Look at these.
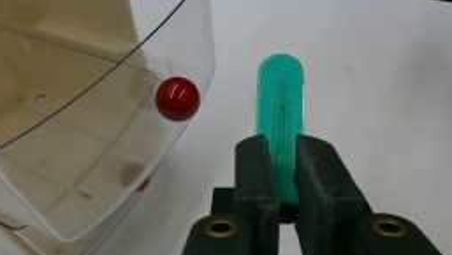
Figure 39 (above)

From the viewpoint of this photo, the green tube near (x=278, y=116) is 116 mm away.
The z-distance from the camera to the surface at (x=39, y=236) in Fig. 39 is 209 mm.
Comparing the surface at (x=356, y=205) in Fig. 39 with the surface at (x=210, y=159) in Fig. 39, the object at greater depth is the surface at (x=210, y=159) in Fig. 39.
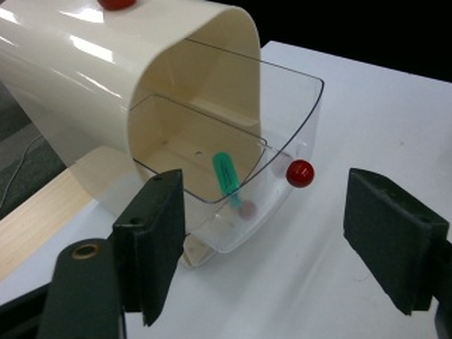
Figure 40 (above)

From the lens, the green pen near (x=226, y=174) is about 236 mm away.
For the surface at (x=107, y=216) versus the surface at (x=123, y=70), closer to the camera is the surface at (x=123, y=70).
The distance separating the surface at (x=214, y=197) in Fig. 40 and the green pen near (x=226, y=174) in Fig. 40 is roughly 97 mm.
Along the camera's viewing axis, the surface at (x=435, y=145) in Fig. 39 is 303 mm out.
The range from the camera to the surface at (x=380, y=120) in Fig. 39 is 325 mm.
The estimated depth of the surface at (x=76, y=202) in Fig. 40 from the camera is 399 mm.
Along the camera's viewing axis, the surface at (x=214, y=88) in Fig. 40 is 279 mm out.
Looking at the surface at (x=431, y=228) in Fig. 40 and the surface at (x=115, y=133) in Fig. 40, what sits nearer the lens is the surface at (x=431, y=228) in Fig. 40.
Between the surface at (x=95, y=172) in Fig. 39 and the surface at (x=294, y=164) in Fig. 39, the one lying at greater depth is the surface at (x=95, y=172) in Fig. 39.
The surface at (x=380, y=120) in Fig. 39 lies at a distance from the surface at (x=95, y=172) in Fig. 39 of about 261 mm.
